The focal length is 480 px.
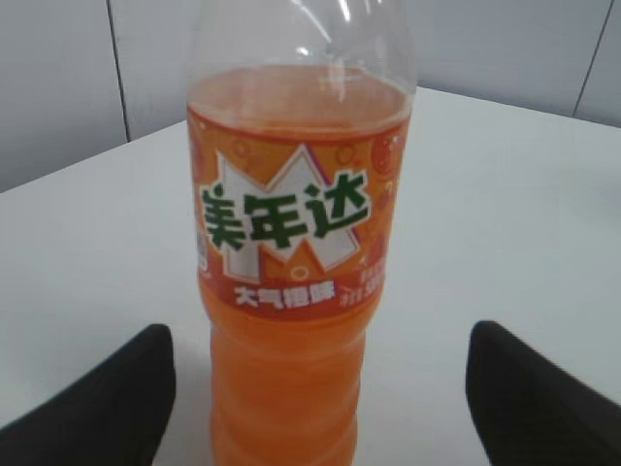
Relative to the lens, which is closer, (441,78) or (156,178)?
(156,178)

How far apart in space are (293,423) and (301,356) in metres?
0.03

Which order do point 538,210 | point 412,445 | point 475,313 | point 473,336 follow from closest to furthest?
point 473,336, point 412,445, point 475,313, point 538,210

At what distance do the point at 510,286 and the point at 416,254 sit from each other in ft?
0.20

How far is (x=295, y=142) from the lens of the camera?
0.11 m

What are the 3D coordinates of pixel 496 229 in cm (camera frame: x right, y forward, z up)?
(13.7, 35.5, -0.9)

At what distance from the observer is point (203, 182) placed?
0.406 feet

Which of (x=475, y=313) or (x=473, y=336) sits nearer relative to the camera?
(x=473, y=336)

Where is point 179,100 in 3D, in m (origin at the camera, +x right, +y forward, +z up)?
(-0.163, 0.600, 0.146)

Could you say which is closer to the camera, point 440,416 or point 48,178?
point 440,416

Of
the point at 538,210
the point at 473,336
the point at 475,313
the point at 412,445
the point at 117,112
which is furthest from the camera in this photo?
the point at 117,112

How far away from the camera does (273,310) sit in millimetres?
132

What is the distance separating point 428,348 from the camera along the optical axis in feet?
0.84

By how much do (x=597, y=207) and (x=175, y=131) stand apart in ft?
1.27

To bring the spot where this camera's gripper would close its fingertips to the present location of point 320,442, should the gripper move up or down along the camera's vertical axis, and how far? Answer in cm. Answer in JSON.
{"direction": "down", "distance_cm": 4.1}

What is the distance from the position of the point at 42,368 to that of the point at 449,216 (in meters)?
0.28

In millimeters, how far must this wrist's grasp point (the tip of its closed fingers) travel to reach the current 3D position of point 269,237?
33

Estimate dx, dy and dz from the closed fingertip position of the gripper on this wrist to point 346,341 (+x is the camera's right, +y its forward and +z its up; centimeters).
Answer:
(0.8, 2.8, -0.3)

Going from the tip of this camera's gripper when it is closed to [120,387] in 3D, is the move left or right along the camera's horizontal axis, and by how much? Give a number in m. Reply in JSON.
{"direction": "left", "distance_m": 0.038}

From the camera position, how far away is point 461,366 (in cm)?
24.6

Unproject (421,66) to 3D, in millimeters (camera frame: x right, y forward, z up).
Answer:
(158, 683, 215)

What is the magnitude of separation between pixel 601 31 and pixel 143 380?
0.63 m

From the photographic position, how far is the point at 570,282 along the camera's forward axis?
30.6 centimetres

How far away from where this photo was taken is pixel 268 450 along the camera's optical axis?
16.2cm

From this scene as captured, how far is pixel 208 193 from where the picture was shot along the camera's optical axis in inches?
4.87

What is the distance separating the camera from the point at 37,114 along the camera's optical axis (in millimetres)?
459

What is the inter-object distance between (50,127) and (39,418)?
0.47 metres
